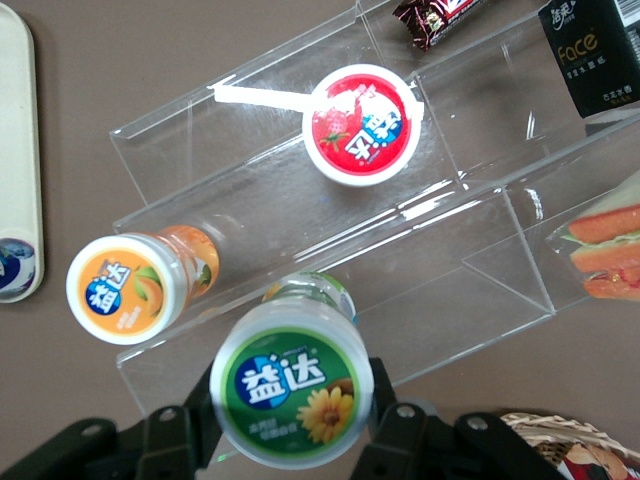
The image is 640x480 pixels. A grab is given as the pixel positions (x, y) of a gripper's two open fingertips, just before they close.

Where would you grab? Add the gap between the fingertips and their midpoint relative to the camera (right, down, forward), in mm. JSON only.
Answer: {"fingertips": [[289, 115], [426, 157]], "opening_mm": 77, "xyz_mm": [18, -56, 206]}

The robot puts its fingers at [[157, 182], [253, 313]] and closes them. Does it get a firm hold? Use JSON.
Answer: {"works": false, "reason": "slips"}

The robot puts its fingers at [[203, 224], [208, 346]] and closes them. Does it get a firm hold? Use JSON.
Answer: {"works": false, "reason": "slips"}

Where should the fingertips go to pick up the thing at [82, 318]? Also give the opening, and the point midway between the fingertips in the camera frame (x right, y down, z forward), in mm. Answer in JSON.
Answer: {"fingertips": [[121, 216], [178, 341]], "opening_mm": 78, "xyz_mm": [-99, 22, 217]}

